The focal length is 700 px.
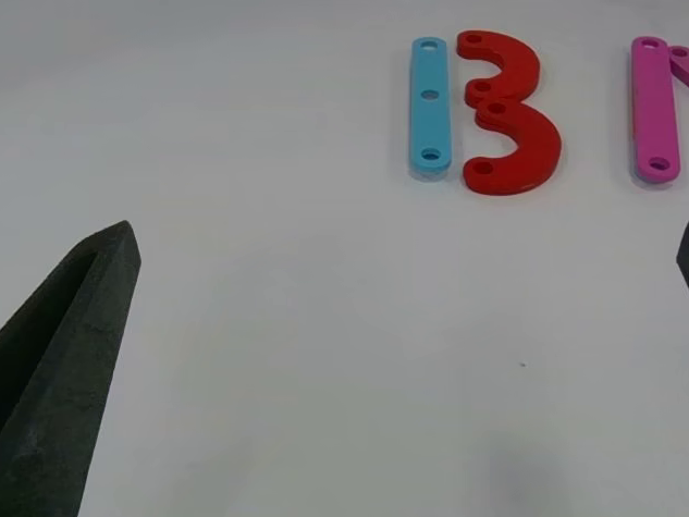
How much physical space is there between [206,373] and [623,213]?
0.196 metres

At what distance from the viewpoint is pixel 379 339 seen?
0.274m

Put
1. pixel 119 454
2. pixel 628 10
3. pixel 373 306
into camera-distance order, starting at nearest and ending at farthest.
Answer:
1. pixel 119 454
2. pixel 373 306
3. pixel 628 10

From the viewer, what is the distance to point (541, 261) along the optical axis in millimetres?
298

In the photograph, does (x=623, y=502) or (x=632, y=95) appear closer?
(x=623, y=502)

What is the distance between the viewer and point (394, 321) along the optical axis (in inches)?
11.01

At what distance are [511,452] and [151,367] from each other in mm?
137

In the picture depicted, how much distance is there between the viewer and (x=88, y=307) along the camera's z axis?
9.6cm

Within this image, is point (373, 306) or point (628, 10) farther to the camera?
point (628, 10)

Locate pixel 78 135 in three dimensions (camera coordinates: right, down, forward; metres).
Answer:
(-0.141, -0.065, 0.375)

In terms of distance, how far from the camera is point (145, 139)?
0.370 meters

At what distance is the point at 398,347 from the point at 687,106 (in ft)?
0.724

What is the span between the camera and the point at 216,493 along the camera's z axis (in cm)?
23.3

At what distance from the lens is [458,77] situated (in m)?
0.395

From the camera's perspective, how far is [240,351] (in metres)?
0.273

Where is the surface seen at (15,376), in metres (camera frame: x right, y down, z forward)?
(-0.040, 0.014, 0.086)

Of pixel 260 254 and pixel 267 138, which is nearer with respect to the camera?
pixel 260 254

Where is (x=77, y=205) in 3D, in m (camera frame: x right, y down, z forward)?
(-0.127, -0.025, 0.338)

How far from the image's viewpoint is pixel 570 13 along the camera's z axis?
438mm

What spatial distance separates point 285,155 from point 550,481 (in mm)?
203

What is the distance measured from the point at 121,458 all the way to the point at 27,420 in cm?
17.7

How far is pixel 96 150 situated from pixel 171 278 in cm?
10.5

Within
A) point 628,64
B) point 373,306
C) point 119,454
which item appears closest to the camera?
point 119,454
